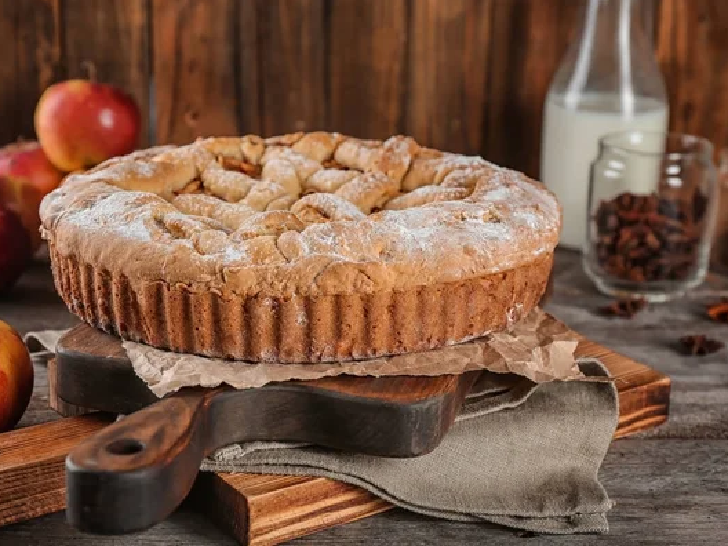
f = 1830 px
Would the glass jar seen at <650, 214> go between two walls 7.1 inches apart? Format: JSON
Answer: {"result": true}
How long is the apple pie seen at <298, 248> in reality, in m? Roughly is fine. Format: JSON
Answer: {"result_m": 0.25}
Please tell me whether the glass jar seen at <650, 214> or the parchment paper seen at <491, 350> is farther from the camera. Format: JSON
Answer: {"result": "glass jar"}
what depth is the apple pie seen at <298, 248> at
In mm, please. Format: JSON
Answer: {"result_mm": 869}
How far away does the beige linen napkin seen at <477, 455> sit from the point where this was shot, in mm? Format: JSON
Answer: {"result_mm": 886}
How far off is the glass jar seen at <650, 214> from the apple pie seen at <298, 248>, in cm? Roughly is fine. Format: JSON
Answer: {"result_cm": 37}
